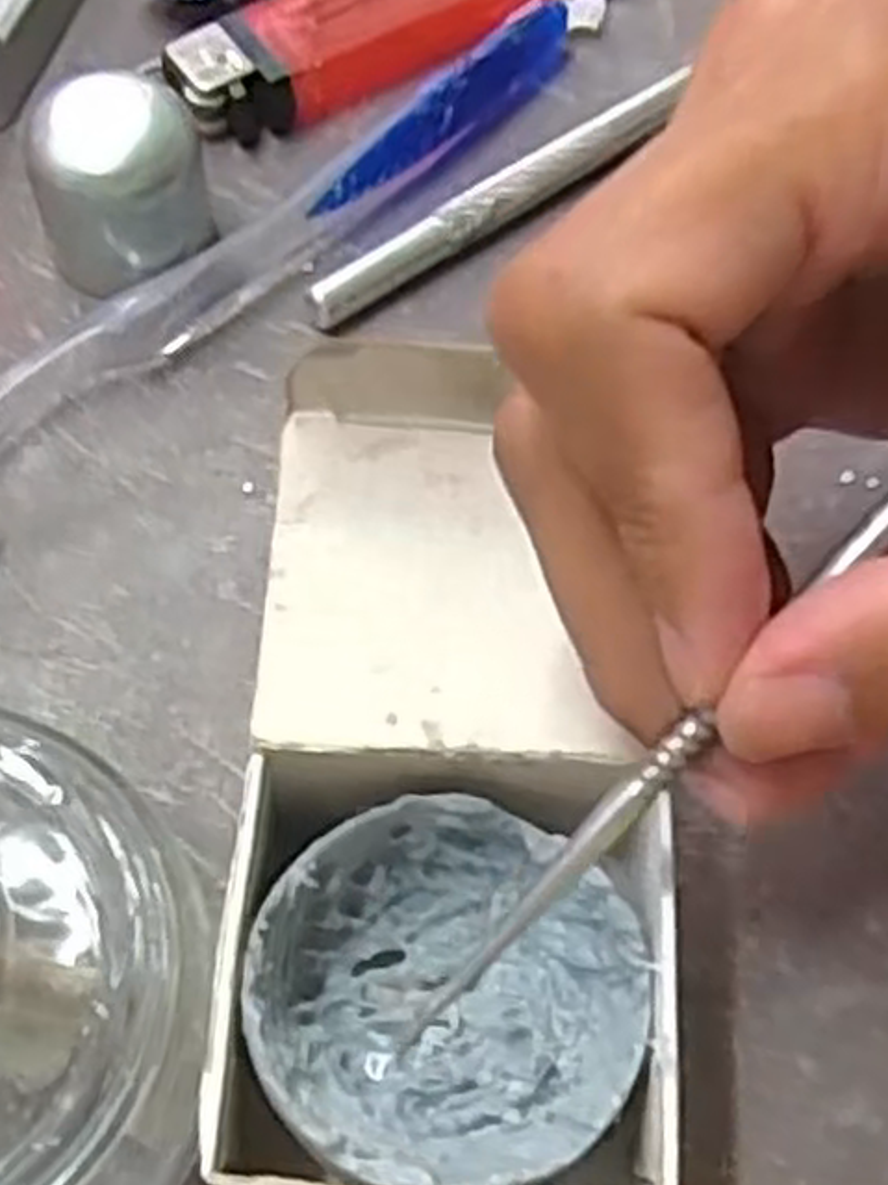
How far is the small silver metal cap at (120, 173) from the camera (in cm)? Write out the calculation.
Edges: (84, 74), (144, 282)
Real size ≈ 3.8 cm
Size in the image = √((144 - 84)² + (282 - 74)²) = 216 px
Focal length ≈ 1350 px
Depth = focal length × real size / size in the image = 1350 × 3.8 / 216 = 23.8 cm
